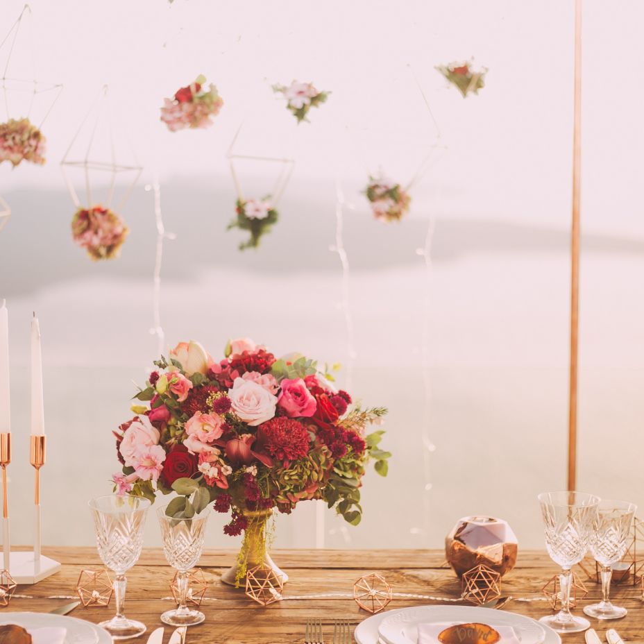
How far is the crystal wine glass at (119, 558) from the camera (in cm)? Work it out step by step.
Endpoints: (120, 495), (120, 639)
Real size ≈ 22.1 cm
Size in pixels = 639 - 495 = 144 px
Focal length ≈ 890 px
Distance from the camera = focal length * real size / size in pixels = 890 * 22.1 / 144 = 136.6 cm
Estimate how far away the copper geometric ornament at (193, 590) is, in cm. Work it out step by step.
Endpoints: (170, 582), (210, 582)
Real size ≈ 6.9 cm
Size in pixels = 210 - 170 = 40 px
Distance from the camera = focal length * real size / size in pixels = 890 * 6.9 / 40 = 153.5 cm
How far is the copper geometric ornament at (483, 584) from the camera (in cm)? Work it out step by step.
Endpoints: (480, 563), (480, 605)
Real size ≈ 6.9 cm
Size in pixels = 605 - 563 = 42 px
Distance from the camera = focal length * real size / size in pixels = 890 * 6.9 / 42 = 146.2 cm
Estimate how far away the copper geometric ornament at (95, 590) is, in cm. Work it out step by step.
Endpoints: (95, 569), (95, 606)
Real size ≈ 6.4 cm
Size in pixels = 606 - 569 = 37 px
Distance from the camera = focal length * real size / size in pixels = 890 * 6.4 / 37 = 153.9 cm
